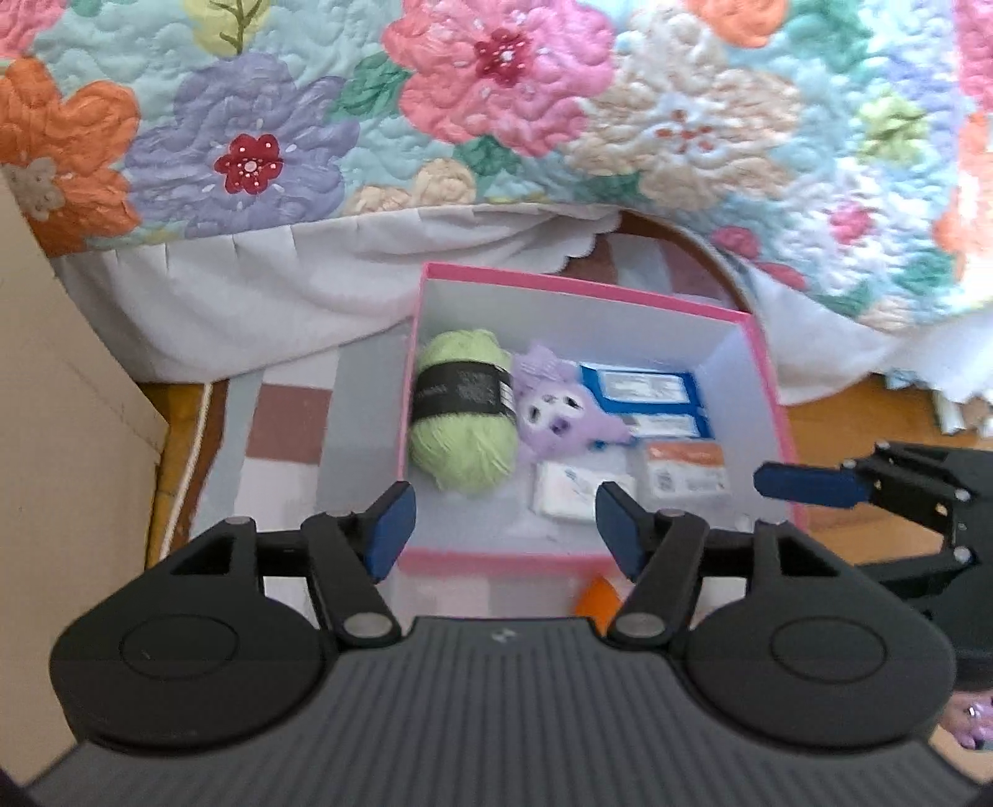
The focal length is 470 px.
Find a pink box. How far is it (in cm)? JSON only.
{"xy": [597, 323], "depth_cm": 38.0}
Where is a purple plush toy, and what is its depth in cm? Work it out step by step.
Pixel: (560, 418)
Edge pixels: (560, 360), (577, 453)
Span in pixels = √((577 - 560)² + (453 - 360)²) = 95 px
True span ≈ 7.9 cm
Distance from the camera = focal length × true span / span in pixels = 470 × 7.9 / 95 = 39.1 cm
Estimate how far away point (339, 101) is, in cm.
25.8
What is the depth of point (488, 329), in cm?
38.5
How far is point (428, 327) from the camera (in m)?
0.38
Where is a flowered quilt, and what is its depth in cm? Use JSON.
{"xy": [818, 138], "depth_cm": 22.2}
